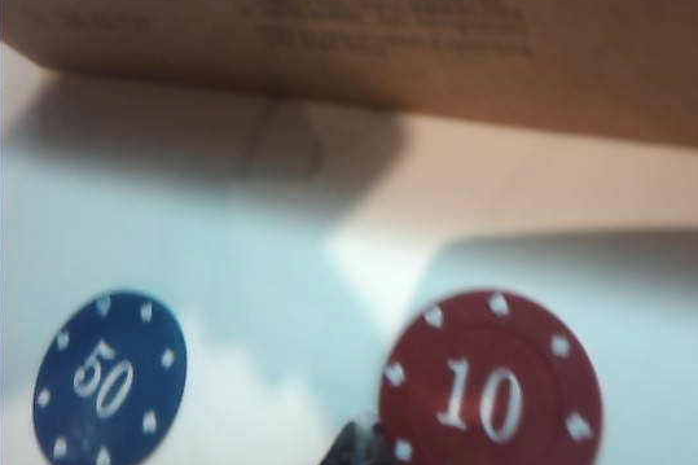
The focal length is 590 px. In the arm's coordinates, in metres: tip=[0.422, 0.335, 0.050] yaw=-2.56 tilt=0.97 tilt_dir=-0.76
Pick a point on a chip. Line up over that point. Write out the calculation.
Chip: at (491, 399)
Going straight down, the gripper lands at: (387, 426)
Offset right in the image ≈ 0.020 m
Offset up in the image ≈ 0.005 m
Image right, in the arm's axes = (cos(yaw), sin(yaw)) = (cos(-2.56), sin(-2.56)) = (-0.836, -0.549)
Image up, in the arm's axes = (-sin(yaw), cos(yaw)) = (0.549, -0.836)
Move = offset right × image right + offset up × image up = 0.020 × (-0.836, -0.549) + 0.005 × (0.549, -0.836) = (-0.014, -0.015) m
Target = tip + move = (0.422, 0.335) + (-0.014, -0.015) = (0.408, 0.320) m
Length of the move = √((-0.014)² + (-0.015)²) = 0.021 m
Already lined up (within 0.02 m)? 0.021 ≥ 0.02, so no
